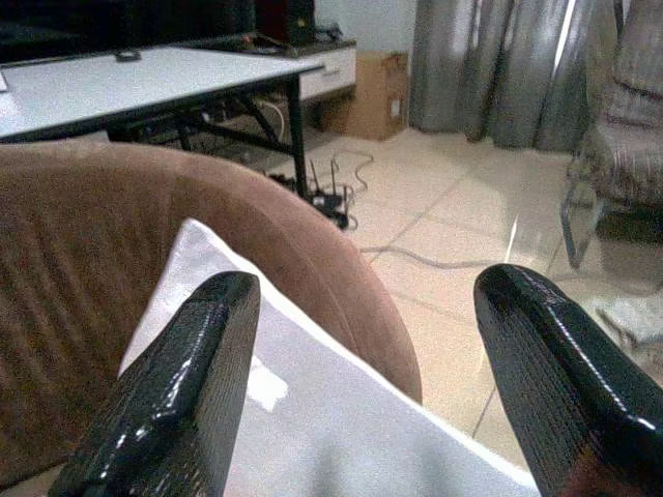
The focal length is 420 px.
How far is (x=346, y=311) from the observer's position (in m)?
0.447

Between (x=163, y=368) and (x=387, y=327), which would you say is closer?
(x=163, y=368)

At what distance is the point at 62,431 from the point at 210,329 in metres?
0.585

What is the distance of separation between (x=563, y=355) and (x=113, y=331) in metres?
0.553

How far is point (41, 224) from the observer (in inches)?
19.50

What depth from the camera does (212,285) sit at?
8.5 cm

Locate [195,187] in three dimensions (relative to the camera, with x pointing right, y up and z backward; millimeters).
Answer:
(-171, 77, -525)

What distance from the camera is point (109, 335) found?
1.705ft

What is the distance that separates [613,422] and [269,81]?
0.993 m

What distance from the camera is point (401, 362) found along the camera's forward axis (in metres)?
0.451

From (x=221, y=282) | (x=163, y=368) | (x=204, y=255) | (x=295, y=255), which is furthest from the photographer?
(x=295, y=255)

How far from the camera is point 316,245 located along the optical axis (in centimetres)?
47.7

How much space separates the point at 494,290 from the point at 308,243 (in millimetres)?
389

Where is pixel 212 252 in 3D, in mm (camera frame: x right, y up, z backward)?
(-109, -2, -385)

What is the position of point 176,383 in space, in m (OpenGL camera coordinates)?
(-0.023, -0.020, -0.062)

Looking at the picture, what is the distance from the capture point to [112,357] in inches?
20.67

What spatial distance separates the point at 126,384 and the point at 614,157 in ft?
4.798

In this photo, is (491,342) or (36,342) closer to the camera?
(491,342)

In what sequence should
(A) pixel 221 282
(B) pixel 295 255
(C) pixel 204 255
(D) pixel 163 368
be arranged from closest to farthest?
(D) pixel 163 368, (A) pixel 221 282, (C) pixel 204 255, (B) pixel 295 255

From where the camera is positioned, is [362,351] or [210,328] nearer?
[210,328]

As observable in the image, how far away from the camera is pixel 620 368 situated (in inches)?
2.49

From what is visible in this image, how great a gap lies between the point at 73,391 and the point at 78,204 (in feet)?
0.747

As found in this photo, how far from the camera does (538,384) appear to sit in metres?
0.073
